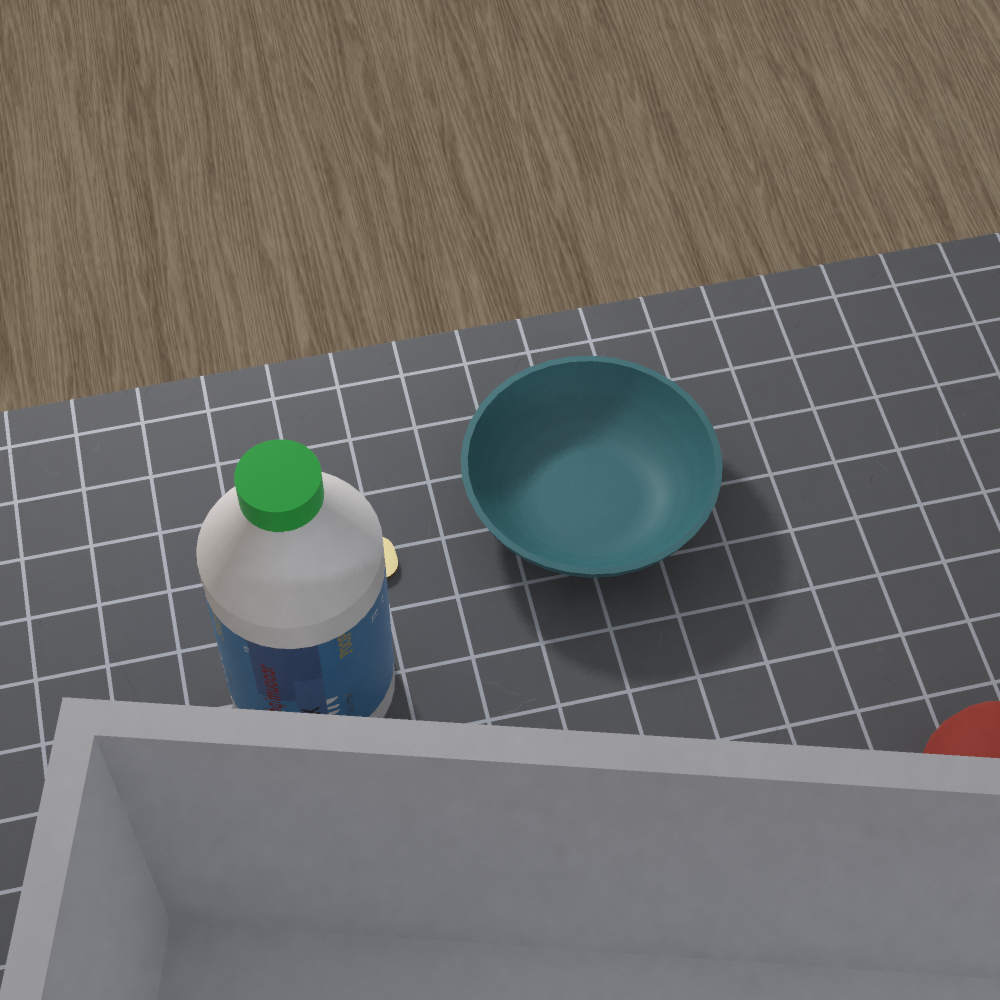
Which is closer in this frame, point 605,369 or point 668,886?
point 668,886

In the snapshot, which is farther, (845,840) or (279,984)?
(279,984)

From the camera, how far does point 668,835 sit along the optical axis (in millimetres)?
618

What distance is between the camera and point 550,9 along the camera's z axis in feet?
7.188

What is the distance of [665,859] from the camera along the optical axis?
0.636 metres

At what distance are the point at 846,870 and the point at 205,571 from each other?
9.75 inches

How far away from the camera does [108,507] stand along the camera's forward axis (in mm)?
827

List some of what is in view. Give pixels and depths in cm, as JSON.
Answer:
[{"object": "bowl", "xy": [591, 466], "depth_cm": 83.5}]

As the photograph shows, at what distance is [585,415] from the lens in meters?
0.842

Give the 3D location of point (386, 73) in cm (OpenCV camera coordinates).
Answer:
(-12.8, -48.2, 213.4)

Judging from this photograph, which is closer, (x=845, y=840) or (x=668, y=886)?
(x=845, y=840)

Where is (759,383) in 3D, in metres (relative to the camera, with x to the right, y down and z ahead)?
(0.119, -0.053, 0.865)

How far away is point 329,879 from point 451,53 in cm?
161.3

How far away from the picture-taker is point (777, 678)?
78.4cm

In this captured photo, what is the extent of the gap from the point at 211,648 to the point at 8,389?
1181 mm

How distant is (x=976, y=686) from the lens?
2.569 ft

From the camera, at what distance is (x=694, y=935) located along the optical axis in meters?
0.697

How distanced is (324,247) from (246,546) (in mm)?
1368
